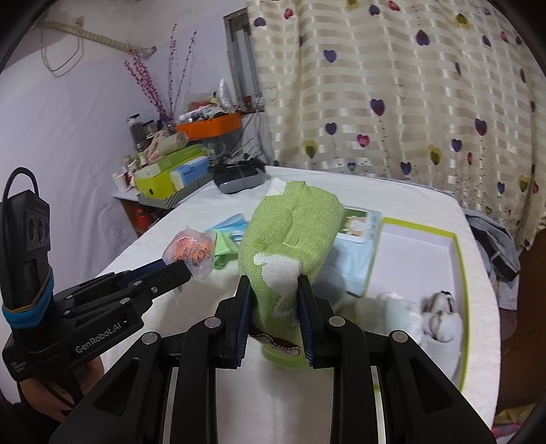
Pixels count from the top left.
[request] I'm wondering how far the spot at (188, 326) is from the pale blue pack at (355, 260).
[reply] 0.245m
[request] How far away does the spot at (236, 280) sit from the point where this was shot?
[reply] 0.323m
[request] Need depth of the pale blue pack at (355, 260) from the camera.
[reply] 0.250m
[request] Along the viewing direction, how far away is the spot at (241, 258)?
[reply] 0.121m
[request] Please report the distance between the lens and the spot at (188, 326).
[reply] 0.259m
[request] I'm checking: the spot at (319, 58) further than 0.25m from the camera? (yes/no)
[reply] yes
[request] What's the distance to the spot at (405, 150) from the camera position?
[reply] 0.566m
